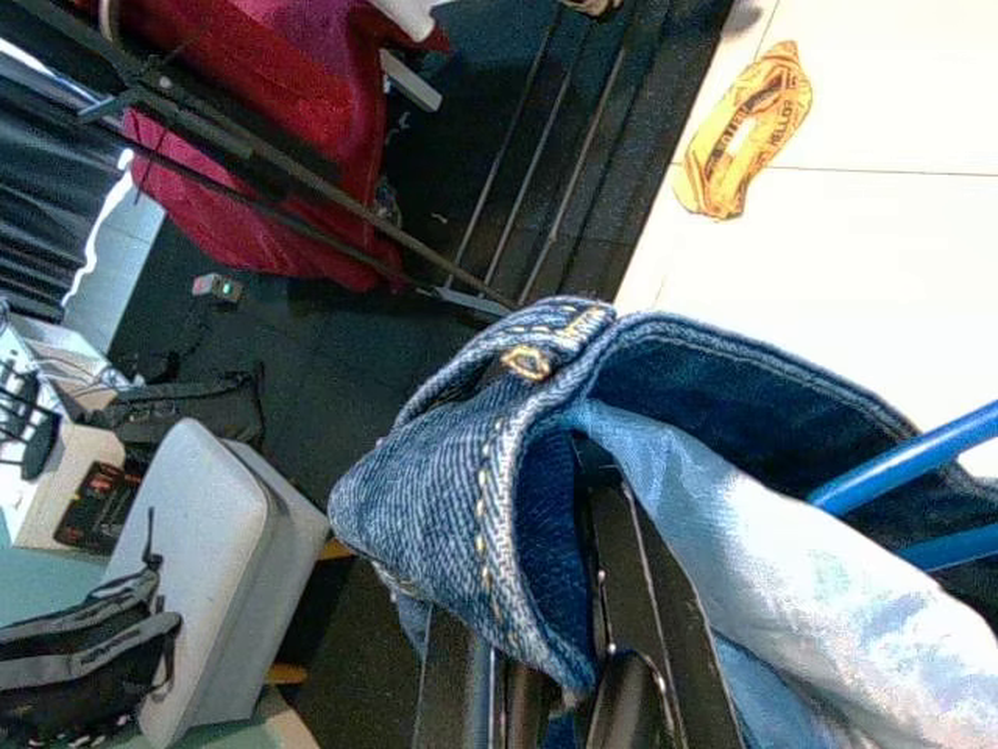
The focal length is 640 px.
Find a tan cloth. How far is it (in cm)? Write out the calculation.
Pixel: (767, 102)
Edge pixels: (693, 211), (797, 53)
Size in the image = √((797 − 693)² + (211 − 53)²) = 189 px
Real size ≈ 33.2 cm
Distance from the camera = focal length × real size / size in the image = 640 × 33.2 / 189 = 112.4 cm
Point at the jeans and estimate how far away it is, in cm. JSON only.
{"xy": [459, 506], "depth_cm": 6.6}
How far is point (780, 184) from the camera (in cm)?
109.1
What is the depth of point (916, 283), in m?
0.93
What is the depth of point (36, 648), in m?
1.12
